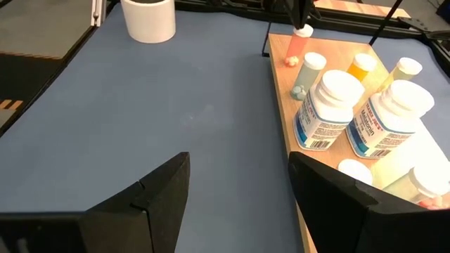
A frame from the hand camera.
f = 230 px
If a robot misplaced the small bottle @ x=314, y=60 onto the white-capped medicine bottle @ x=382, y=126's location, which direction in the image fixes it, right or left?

Left

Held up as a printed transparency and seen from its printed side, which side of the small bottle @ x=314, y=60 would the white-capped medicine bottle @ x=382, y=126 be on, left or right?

Right

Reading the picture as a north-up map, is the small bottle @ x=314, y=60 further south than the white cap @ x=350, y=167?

No

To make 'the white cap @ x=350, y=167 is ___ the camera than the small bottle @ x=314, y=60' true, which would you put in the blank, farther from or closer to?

Closer to

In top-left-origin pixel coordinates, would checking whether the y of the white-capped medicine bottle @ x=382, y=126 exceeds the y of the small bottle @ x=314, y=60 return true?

Yes

